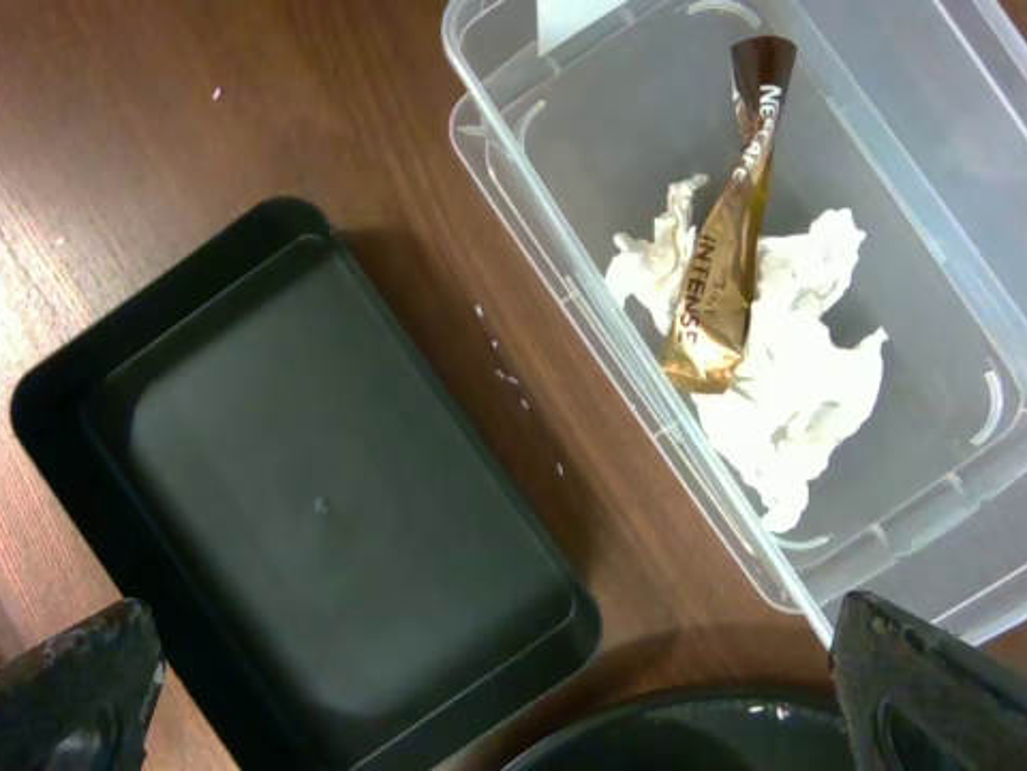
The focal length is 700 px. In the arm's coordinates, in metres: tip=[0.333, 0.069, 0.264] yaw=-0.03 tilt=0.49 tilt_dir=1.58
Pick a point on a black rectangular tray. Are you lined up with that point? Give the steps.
Black rectangular tray: pixel (289, 495)
Where the gripper would land: (509, 471)
Error right in the picture ~ -0.117 m
Error up in the picture ~ -0.016 m
Picture right, in the arm's axes = (cos(yaw), sin(yaw)) = (cos(-0.03), sin(-0.03)) = (1.000, -0.030)
Picture up, in the arm's axes = (-sin(yaw), cos(yaw)) = (0.030, 1.000)
Move = error right * picture right + error up * picture up = -0.117 * (1.000, -0.030) + (-0.016) * (0.030, 1.000) = (-0.117, -0.012) m
Goal = tip + move = (0.333, 0.069) + (-0.117, -0.012) = (0.216, 0.057) m
Distance to move = sqrt((-0.117)**2 + (-0.012)**2) = 0.118 m
Lined up (within 0.02 m)? 0.118 >= 0.02, so no
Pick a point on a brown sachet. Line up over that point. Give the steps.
Brown sachet: pixel (702, 352)
Where the gripper would land: (509, 471)
Error right in the picture ~ 0.092 m
Error up in the picture ~ 0.061 m
Picture right, in the arm's axes = (cos(yaw), sin(yaw)) = (cos(-0.03), sin(-0.03)) = (1.000, -0.030)
Picture up, in the arm's axes = (-sin(yaw), cos(yaw)) = (0.030, 1.000)
Move = error right * picture right + error up * picture up = 0.092 * (1.000, -0.030) + 0.061 * (0.030, 1.000) = (0.094, 0.058) m
Goal = tip + move = (0.333, 0.069) + (0.094, 0.058) = (0.427, 0.127) m
Distance to move = sqrt(0.094**2 + 0.058**2) = 0.110 m
Lined up already (within 0.02 m)? 0.110 >= 0.02, so no
